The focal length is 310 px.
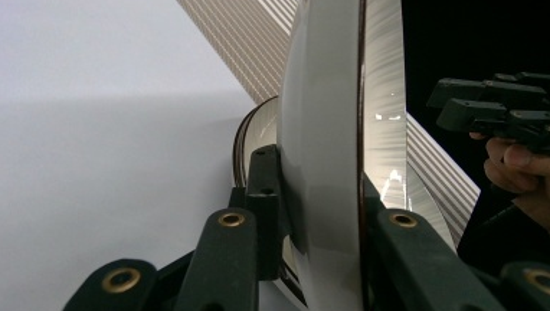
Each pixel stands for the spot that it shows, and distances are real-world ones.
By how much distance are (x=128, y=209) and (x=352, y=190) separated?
0.416 ft

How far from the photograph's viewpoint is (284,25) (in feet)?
1.414

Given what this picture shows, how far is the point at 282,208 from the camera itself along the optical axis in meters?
0.086

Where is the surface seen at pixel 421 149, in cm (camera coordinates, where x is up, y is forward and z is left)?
(0.9, 43.0, -19.9)

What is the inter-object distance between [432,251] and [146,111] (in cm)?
18.8

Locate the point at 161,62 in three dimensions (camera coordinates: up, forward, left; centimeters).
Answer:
(7.3, 24.2, 8.8)

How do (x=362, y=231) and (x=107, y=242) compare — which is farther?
(x=107, y=242)

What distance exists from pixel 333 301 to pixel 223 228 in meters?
0.033

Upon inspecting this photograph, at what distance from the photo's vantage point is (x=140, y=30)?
0.252 m

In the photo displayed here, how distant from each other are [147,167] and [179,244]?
0.160 ft

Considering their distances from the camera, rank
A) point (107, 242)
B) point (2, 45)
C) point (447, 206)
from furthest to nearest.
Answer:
point (447, 206) → point (2, 45) → point (107, 242)

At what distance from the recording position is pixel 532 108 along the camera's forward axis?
24.8cm

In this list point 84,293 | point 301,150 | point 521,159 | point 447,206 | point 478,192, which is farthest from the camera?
point 478,192

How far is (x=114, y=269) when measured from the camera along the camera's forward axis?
61mm

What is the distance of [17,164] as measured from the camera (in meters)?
0.140

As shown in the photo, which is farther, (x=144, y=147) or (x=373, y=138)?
(x=373, y=138)

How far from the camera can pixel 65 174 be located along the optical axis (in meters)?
0.149

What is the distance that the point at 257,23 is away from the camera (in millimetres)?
386

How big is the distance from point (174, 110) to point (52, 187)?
96mm

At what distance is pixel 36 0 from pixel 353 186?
255 mm

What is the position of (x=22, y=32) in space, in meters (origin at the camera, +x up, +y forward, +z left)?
(0.075, 0.187, 0.155)

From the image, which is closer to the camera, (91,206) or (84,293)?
(84,293)

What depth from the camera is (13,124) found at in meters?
0.150
